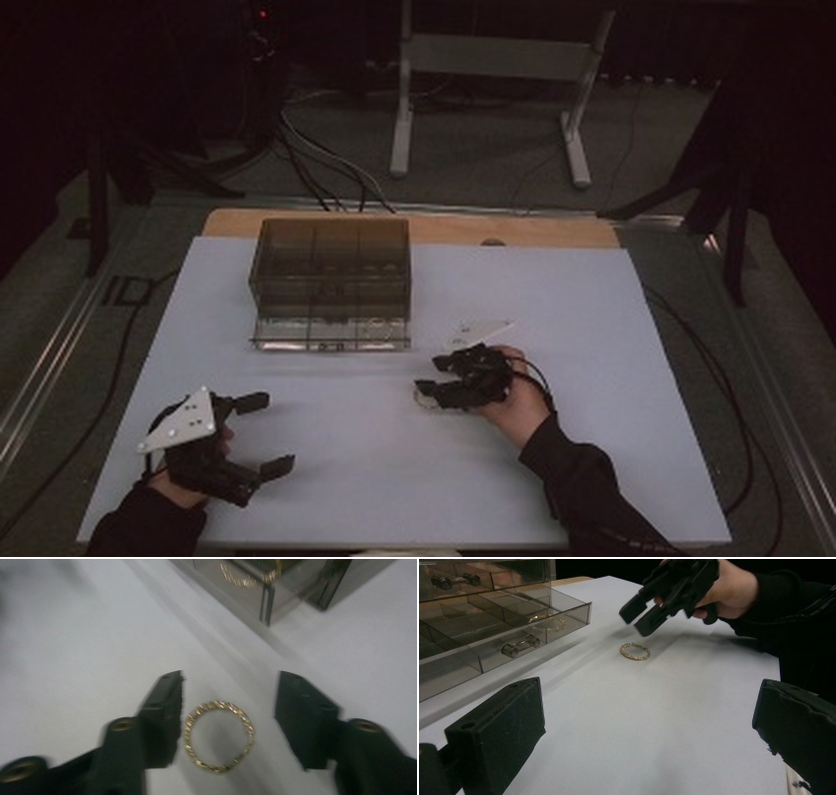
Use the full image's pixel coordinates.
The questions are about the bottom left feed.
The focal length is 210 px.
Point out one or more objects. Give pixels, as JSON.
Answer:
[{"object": "gold chain bracelet", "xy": [219, 736]}]

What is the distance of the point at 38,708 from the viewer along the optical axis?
0.509 feet

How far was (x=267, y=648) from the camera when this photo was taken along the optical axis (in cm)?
16.5

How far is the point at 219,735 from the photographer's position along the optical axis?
0.136 meters

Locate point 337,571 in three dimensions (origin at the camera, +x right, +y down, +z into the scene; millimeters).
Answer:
(89, -72, 145)

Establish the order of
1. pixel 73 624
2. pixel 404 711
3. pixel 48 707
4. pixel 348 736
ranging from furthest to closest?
pixel 73 624, pixel 48 707, pixel 404 711, pixel 348 736

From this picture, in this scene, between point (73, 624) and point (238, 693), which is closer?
point (238, 693)

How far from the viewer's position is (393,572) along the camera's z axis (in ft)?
0.638

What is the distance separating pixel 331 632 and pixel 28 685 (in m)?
0.241

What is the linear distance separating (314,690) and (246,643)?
0.096 meters

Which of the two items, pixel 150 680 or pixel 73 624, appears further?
pixel 73 624

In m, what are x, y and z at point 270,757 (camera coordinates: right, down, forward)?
(0.038, 0.048, 0.128)

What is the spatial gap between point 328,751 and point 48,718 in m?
0.173

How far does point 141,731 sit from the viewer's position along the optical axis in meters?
0.069

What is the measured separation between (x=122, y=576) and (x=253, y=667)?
0.561ft

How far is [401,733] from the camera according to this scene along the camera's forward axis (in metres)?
0.128

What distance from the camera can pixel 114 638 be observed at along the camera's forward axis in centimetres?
18.2

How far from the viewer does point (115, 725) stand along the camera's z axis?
6.9 centimetres
